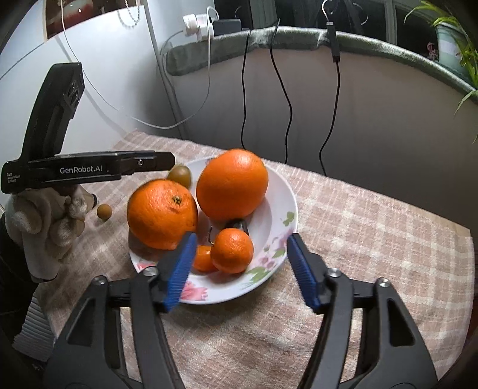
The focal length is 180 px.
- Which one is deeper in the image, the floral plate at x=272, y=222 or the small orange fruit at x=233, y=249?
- The floral plate
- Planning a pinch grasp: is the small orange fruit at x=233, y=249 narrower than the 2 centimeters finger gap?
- No
